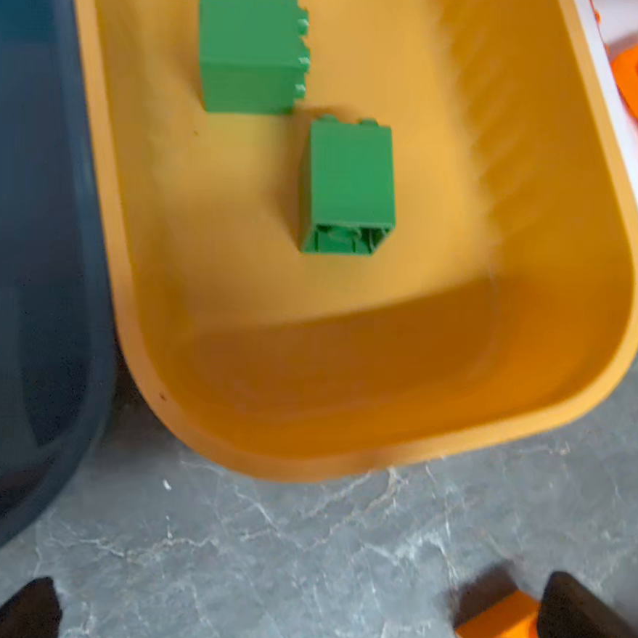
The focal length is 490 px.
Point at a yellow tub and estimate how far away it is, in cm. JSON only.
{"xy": [588, 270], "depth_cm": 17.1}
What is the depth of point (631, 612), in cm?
20.2
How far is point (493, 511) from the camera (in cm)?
20.2
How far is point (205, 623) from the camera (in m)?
0.18
